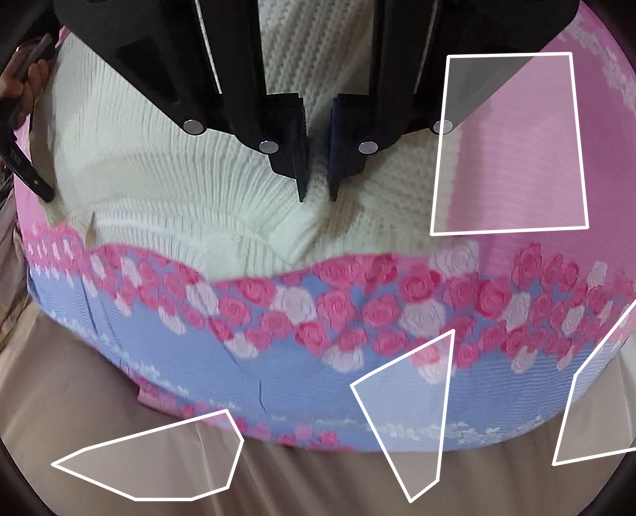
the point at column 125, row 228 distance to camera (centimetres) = 18.3
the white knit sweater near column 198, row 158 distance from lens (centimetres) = 12.3
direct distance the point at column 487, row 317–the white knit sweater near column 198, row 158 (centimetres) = 23.6
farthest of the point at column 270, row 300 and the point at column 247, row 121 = point at column 270, row 300
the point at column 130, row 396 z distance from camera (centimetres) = 33.3
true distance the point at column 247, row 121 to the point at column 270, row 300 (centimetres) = 15.0
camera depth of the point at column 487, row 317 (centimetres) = 15.8
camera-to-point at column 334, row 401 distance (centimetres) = 23.5
